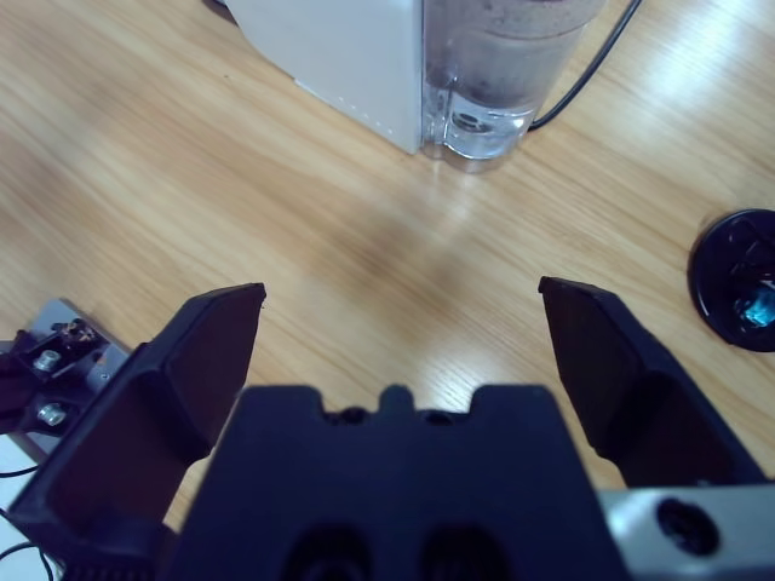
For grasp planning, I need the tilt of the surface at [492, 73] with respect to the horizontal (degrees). about 85°
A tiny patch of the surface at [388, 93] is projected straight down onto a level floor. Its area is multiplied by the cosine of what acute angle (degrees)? about 90°
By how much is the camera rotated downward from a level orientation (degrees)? about 82°
